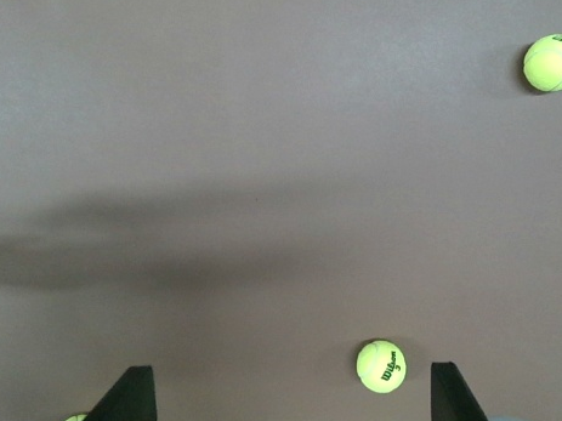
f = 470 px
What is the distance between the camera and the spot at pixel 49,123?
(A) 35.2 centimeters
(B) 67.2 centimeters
B

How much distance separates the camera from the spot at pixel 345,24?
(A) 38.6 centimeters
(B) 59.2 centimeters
B

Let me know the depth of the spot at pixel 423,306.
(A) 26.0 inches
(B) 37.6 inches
A

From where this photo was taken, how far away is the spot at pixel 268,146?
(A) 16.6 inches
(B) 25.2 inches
B

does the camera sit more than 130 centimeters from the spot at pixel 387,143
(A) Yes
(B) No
B

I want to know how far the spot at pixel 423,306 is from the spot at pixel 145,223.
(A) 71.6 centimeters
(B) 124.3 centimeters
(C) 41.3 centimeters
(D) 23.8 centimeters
C

